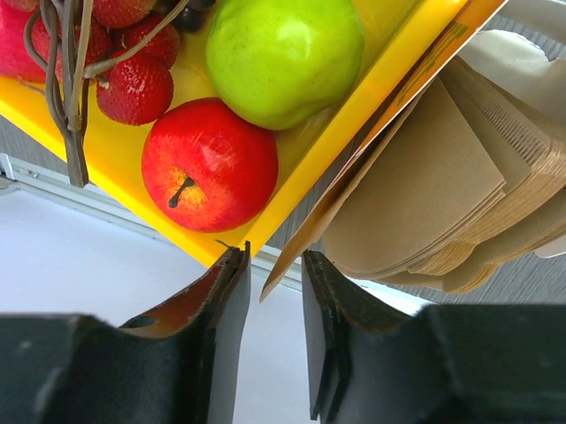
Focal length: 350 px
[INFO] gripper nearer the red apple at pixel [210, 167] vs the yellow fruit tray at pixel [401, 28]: The red apple.
